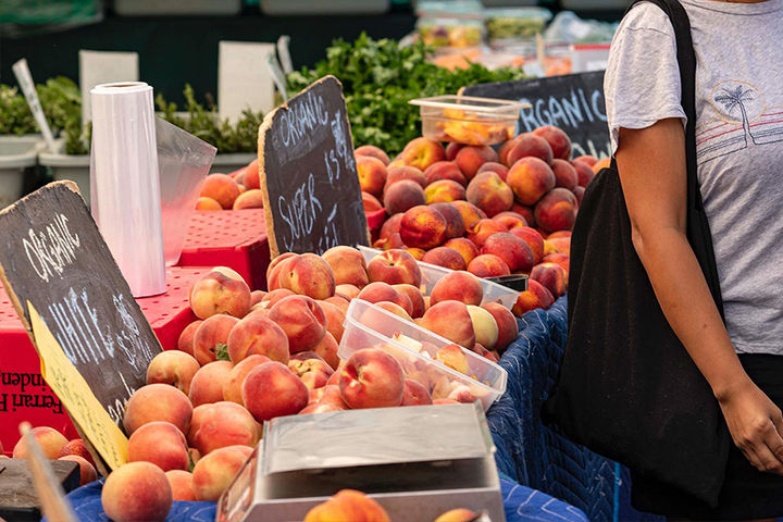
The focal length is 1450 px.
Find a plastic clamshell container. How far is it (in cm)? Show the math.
Pixel: (420, 360)
Endpoints: (346, 319), (505, 390)
Span in pixels = sqrt((505 - 346)^2 + (390 - 319)^2) = 174 px
Physical span: about 21.3 cm
Distance = focal length * physical span / span in pixels = 1450 * 21.3 / 174 = 177.5 cm
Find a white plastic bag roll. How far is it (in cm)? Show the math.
Pixel: (127, 182)
Endpoints: (116, 84), (143, 295)
Span in pixels = sqrt((143 - 116)^2 + (295 - 84)^2) = 213 px
Physical span: about 28.5 cm
Distance = focal length * physical span / span in pixels = 1450 * 28.5 / 213 = 194.0 cm
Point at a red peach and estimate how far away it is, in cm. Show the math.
Pixel: (371, 380)
Endpoints: (339, 377), (404, 382)
Span in pixels = sqrt((404 - 339)^2 + (382 - 377)^2) = 65 px
Physical span: about 6.9 cm
Distance = focal length * physical span / span in pixels = 1450 * 6.9 / 65 = 153.9 cm
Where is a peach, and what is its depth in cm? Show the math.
Pixel: (158, 407)
Endpoints: (125, 412), (189, 401)
Span in pixels = sqrt((189 - 125)^2 + (412 - 401)^2) = 65 px
Physical span: about 7.2 cm
Distance = focal length * physical span / span in pixels = 1450 * 7.2 / 65 = 160.6 cm
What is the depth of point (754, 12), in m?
1.73
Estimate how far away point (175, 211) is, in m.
2.15
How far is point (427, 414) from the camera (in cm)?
141.0
